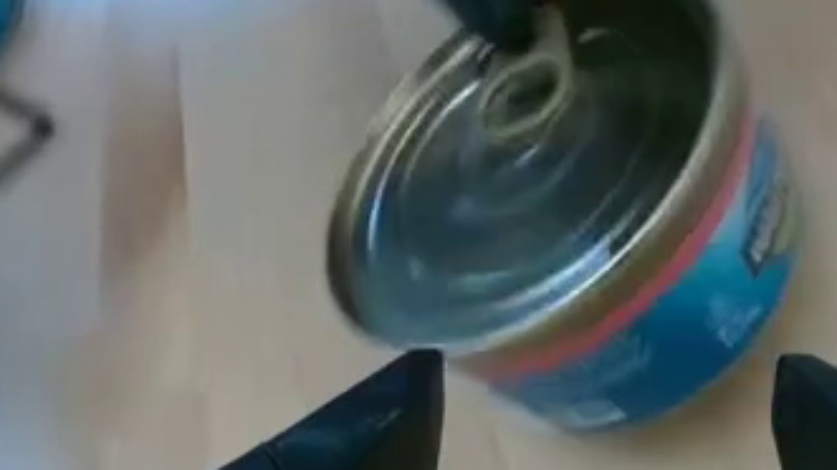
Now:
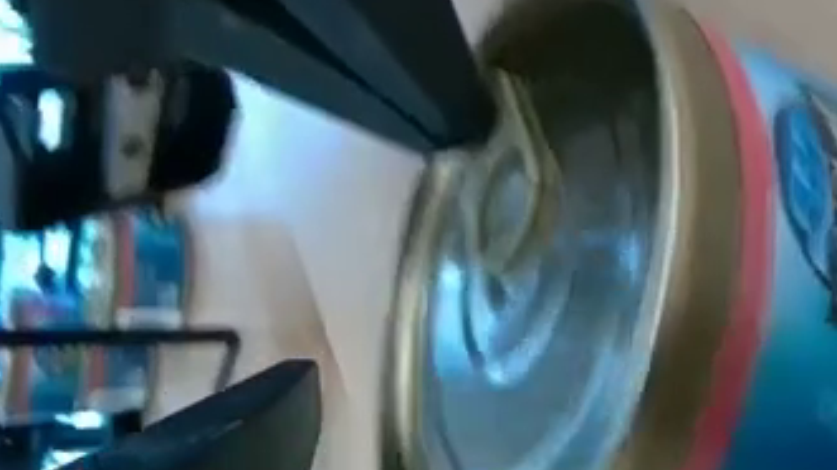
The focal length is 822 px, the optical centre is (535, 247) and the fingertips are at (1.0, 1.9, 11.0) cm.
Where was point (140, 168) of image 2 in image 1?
out of view
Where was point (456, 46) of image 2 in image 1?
out of view
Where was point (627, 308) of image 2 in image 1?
[608, 212]
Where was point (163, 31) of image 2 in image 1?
out of view
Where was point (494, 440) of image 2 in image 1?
[438, 248]
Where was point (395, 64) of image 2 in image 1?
out of view
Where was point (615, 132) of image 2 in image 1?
[635, 91]
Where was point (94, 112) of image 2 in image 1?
out of view
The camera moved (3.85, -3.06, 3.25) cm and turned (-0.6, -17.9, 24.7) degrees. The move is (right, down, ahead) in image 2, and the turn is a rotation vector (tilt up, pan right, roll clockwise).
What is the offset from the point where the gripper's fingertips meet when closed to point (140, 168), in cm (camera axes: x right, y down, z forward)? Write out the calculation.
Match in image 1: out of view, so can't triangulate
Estimated depth ~ 19.9 cm
Right of the camera ~ -9.7 cm
Down from the camera ~ -2.0 cm
From the fingertips = (right, down, depth) - fingertips = (-9.7, -2.0, 19.9) - (1.0, 1.9, 11.0) = (-10.7, -3.9, 8.9) cm
Is that point where the fingertips would close? no
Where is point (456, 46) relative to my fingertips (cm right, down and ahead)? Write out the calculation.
Match in image 1: out of view, so can't triangulate
Estimated depth ~ 12.8 cm
Right of the camera = (x - centre x) * depth / focal length = (456 - 535) * 12.8 / 822 = -1.2 cm
Down from the camera = (y - centre y) * depth / focal length = (46 - 247) * 12.8 / 822 = -3.1 cm
From the fingertips = (right, down, depth) - fingertips = (-1.2, -3.1, 12.8) - (1.0, 1.9, 11.0) = (-2.2, -5.0, 1.8) cm
Is that point where the fingertips would close? no
